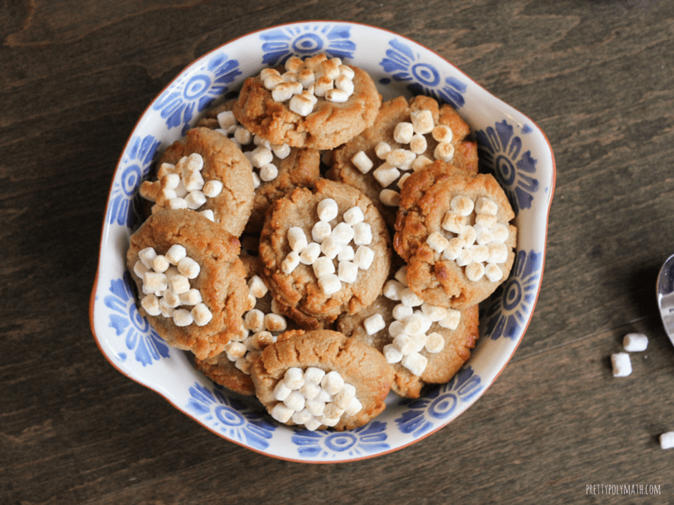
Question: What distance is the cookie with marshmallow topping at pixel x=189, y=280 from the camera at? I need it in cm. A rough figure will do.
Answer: 29 cm

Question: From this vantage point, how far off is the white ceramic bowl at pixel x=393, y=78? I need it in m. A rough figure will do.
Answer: 0.33 m

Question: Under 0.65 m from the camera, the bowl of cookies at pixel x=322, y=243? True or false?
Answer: True

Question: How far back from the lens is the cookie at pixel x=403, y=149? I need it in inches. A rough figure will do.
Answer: 13 in

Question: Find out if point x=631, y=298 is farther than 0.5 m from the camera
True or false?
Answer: False

